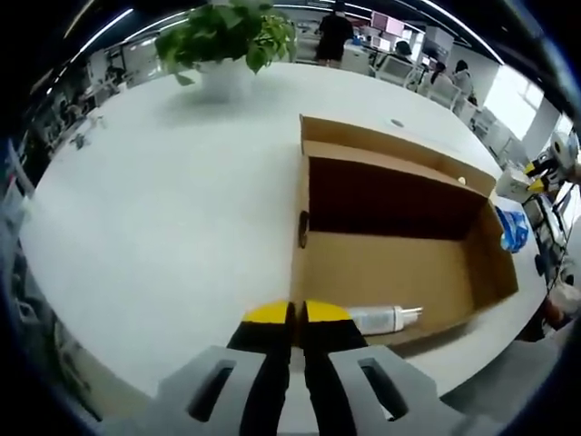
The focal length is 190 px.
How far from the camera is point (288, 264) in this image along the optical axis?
0.205m

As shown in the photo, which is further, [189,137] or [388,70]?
[388,70]

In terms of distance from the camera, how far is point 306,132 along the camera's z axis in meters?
0.301

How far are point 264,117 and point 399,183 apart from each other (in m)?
0.317

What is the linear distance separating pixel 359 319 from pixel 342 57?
312.3cm

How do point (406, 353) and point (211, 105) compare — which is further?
point (211, 105)

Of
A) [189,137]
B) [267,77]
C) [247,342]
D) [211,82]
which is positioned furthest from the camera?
[267,77]

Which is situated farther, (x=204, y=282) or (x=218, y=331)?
(x=204, y=282)

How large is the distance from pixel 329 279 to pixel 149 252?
0.733ft

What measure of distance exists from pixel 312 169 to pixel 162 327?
237 mm

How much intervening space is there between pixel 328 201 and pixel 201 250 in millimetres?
157

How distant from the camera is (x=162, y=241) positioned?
201mm

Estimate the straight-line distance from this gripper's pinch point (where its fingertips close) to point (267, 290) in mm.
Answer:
74

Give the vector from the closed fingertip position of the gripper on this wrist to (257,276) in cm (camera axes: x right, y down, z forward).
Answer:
(-4.0, 1.3, 7.0)

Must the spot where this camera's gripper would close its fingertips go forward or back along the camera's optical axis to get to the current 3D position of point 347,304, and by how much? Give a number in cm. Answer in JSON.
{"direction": "forward", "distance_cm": 4.9}

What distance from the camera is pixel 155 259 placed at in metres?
0.186

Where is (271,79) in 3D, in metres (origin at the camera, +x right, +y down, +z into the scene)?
(-0.091, -0.483, 0.549)

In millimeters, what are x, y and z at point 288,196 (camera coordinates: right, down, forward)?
(-13, -27, 257)

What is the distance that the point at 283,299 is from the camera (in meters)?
0.183

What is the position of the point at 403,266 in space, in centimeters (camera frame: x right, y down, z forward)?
(12.9, 6.1, 20.3)

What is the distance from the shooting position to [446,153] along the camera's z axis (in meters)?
0.403

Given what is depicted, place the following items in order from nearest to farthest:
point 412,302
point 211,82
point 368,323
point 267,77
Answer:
1. point 368,323
2. point 412,302
3. point 211,82
4. point 267,77

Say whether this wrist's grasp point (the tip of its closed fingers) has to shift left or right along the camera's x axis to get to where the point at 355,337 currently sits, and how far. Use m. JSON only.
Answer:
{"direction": "right", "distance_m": 0.027}

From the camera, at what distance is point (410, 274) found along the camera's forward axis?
0.653 ft

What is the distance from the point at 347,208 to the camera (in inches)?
8.63

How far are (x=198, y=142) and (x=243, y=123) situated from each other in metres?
0.104

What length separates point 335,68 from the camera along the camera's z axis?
2.124 m
